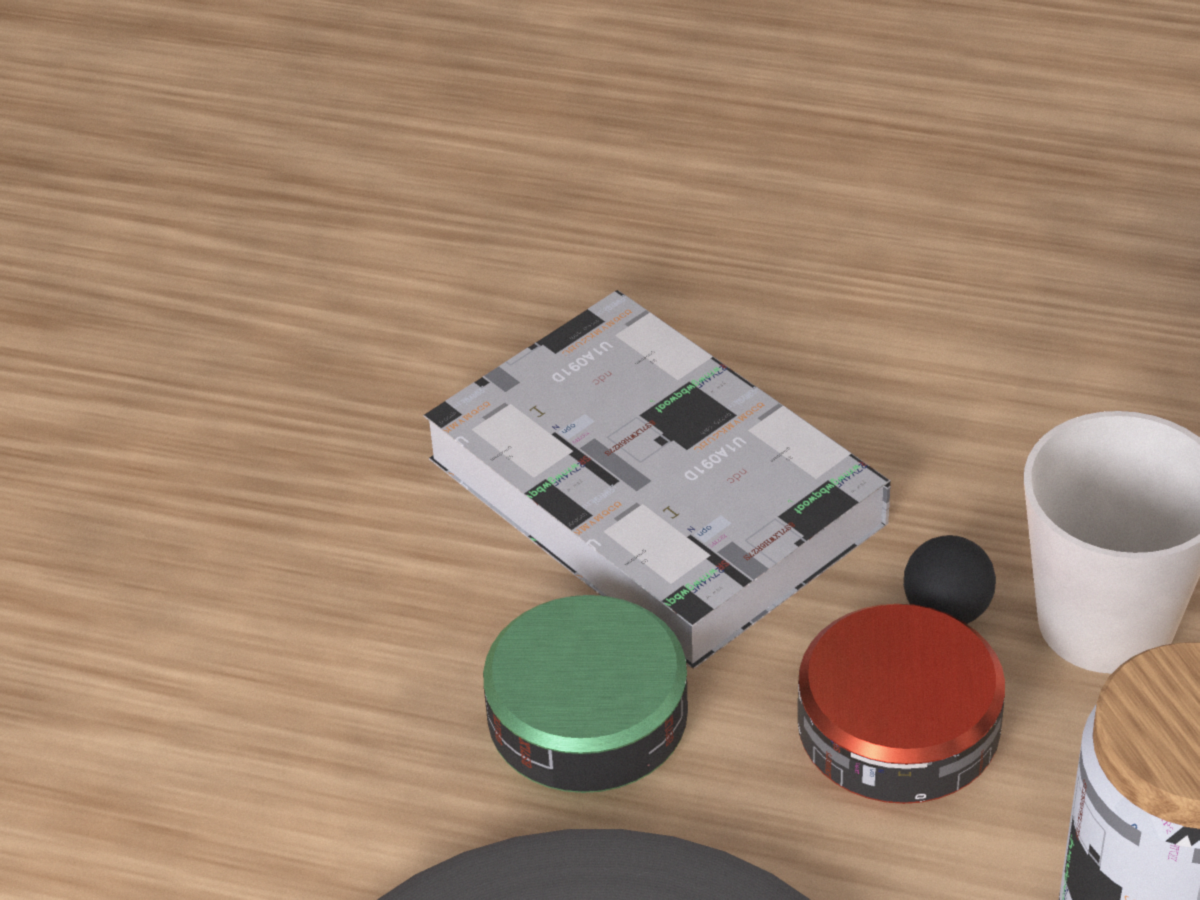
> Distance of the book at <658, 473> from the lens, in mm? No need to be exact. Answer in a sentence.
I'd estimate 1181 mm.
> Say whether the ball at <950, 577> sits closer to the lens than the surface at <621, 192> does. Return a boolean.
True
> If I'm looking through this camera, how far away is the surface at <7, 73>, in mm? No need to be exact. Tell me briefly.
Depth: 1456 mm.
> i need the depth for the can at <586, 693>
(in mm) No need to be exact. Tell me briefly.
Somewhere near 1086 mm.
